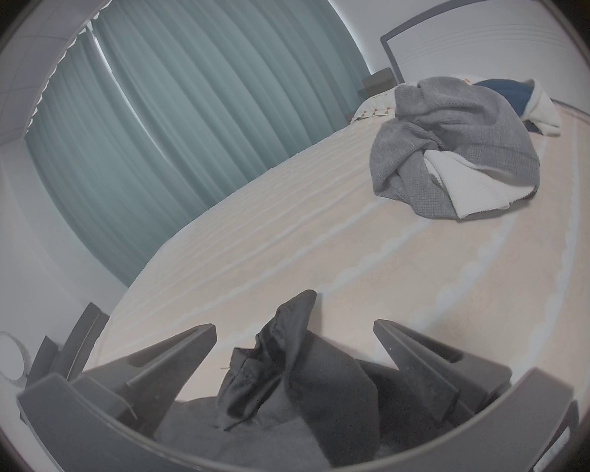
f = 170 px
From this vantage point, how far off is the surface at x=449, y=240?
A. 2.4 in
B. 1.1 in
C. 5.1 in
C
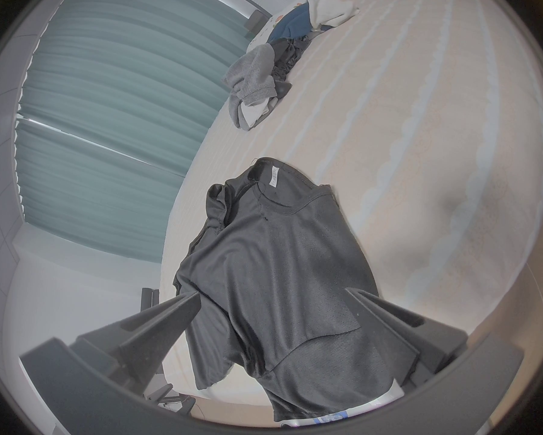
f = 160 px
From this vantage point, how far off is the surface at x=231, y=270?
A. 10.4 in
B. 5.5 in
A
